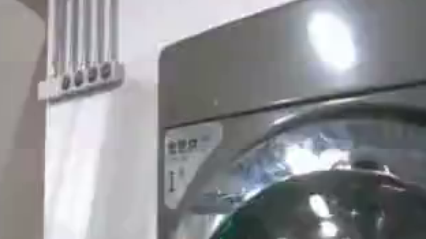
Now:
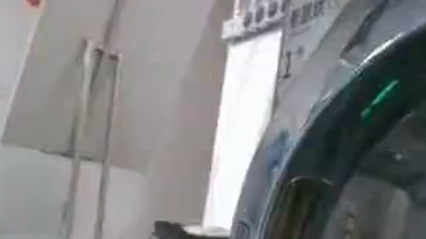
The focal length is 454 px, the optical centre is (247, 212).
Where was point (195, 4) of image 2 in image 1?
[17, 77]
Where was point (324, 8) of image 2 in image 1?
[197, 147]
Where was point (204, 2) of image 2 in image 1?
[25, 74]
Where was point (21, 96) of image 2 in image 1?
out of view
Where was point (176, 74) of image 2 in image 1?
[3, 145]
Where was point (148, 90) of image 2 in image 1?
out of view
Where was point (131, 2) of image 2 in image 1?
out of view
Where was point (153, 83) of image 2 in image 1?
out of view
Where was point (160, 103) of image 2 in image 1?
out of view
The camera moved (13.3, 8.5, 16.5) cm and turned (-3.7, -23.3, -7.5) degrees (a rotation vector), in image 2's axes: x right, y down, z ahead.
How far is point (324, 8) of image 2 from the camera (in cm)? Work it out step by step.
Match in image 1: (197, 147)
Lens distortion: small
Without the rotation = (197, 147) rotated by (3.7, 23.3, 7.5) degrees = (398, 119)
Parallax in y = 119 - 8 = 111 px
Pixels from centre = 119 - 212 = -93 px
Depth = (focal length * move down - pixels from centre * move ahead) / parallax = (454 * 8.5 - (-93) * 16.5) / 111 = (3859 - (-1534.5)) / 111 = 5393.5 / 111 = 48.6 cm
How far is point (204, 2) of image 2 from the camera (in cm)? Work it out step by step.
Match in image 1: (25, 74)
Lens distortion: small
Without the rotation = (25, 74) rotated by (3.7, 23.3, 7.5) degrees = (242, 42)
Parallax in y = 42 - 2 = 40 px
Pixels from centre = 42 - 212 = -170 px
Depth = (focal length * move down - pixels from centre * move ahead) / parallax = (454 * 8.5 - (-170) * 16.5) / 40 = (3859 - (-2805)) / 40 = 6664 / 40 = 166.6 cm
